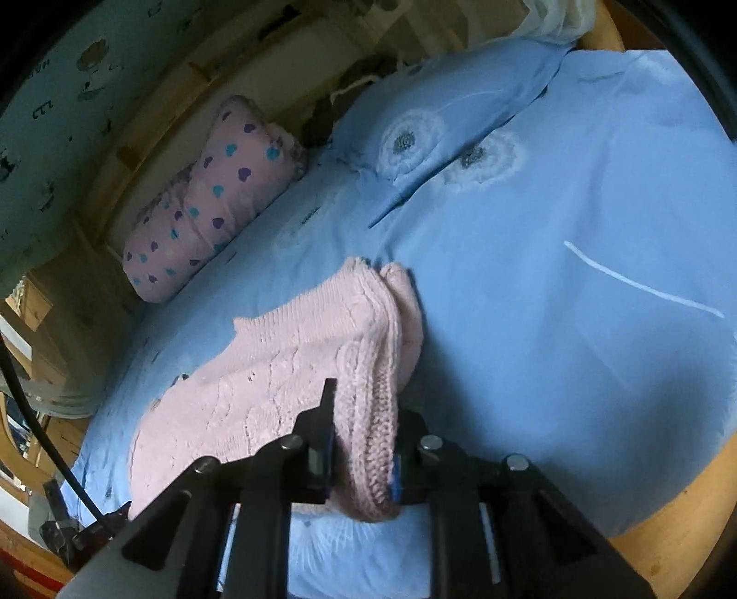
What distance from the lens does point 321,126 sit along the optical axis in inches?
39.60

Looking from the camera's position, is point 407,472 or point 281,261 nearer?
point 407,472

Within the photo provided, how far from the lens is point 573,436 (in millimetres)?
86

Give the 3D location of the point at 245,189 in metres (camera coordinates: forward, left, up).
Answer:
(0.746, 0.335, 0.375)

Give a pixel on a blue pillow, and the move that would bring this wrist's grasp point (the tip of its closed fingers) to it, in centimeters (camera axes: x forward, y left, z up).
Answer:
[461, 125], offset (14.1, -12.7, 26.7)

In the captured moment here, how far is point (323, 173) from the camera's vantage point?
0.66 meters

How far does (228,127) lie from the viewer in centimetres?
67.9

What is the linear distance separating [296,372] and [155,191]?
1.58 metres

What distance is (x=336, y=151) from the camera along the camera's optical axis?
64.7 centimetres

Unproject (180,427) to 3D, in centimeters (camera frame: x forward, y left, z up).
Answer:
(24.9, 19.4, -12.5)

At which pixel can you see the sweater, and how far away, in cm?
(323, 350), 19.0 cm

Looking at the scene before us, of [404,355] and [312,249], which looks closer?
[404,355]

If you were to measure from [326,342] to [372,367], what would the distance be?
0.289ft

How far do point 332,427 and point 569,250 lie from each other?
169 mm

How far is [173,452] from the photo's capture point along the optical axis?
222mm

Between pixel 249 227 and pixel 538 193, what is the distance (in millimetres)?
797

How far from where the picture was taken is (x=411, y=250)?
0.783 feet

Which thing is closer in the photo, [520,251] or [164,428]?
[520,251]

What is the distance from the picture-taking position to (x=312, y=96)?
103.7cm
